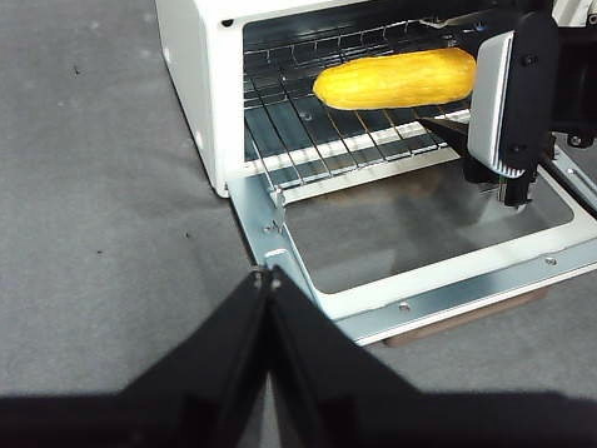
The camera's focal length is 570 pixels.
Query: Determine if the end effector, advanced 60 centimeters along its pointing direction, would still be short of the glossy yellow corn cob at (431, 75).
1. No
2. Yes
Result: 1
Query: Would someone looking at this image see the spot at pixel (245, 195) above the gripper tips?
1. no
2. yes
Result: 2
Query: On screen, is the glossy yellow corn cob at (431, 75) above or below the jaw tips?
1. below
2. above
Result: 2
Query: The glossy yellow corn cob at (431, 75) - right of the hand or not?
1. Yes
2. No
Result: 1
